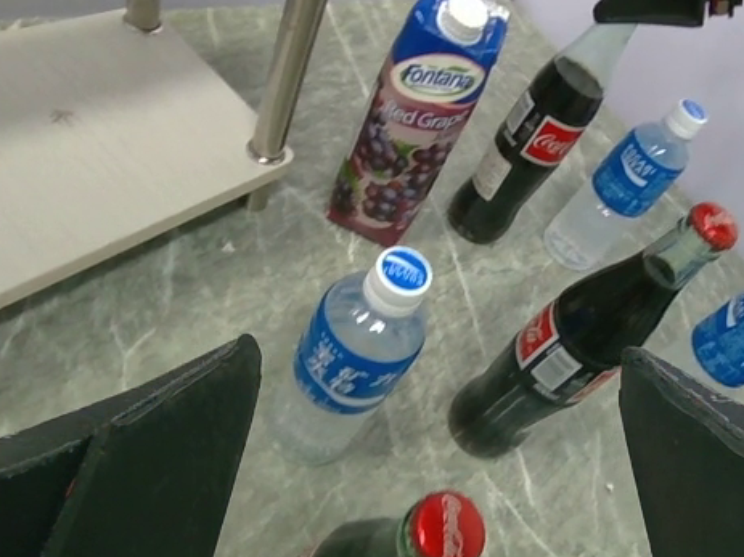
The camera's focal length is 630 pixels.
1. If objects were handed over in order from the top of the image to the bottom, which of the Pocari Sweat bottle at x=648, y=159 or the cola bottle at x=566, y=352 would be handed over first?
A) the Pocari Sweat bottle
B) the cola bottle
A
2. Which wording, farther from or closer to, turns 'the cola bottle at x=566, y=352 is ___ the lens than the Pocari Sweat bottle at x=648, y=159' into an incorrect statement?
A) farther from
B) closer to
A
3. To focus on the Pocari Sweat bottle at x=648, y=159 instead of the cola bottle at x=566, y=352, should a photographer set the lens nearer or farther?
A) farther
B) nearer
A
